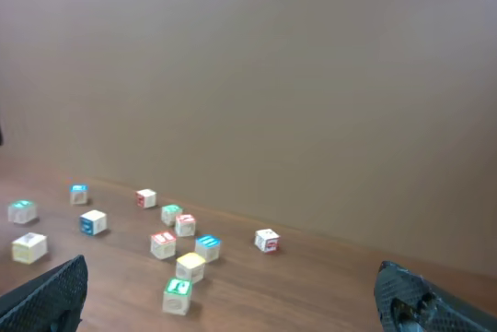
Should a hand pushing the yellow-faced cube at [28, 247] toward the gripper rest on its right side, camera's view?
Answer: No.
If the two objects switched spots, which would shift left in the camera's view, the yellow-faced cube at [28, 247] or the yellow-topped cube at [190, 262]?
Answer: The yellow-topped cube.
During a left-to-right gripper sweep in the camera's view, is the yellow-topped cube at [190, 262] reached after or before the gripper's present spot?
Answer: Before.
